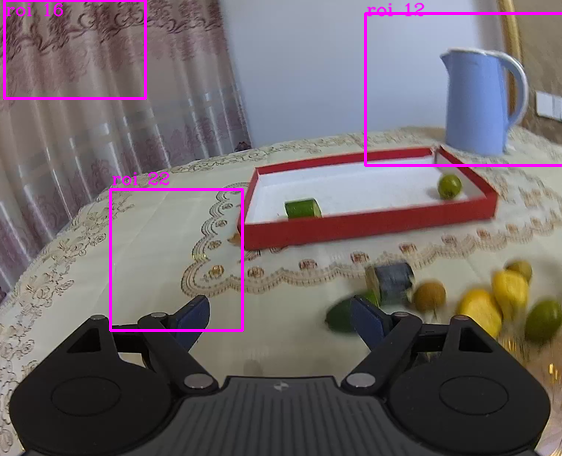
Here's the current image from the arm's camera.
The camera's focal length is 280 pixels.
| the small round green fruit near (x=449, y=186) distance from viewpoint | 306 millimeters. |
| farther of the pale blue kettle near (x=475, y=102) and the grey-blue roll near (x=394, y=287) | The pale blue kettle. |
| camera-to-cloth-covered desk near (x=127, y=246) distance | 366 millimeters. |
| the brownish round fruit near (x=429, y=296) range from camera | 186 millimeters. |
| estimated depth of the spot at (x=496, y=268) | 210 millimeters. |
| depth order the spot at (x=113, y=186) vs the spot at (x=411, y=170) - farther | The spot at (x=113, y=186). |
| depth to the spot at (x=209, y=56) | 1113 millimeters. |
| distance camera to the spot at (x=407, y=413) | 45 millimeters. |
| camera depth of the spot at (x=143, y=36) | 735 millimeters. |
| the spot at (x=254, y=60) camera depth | 1162 millimeters. |
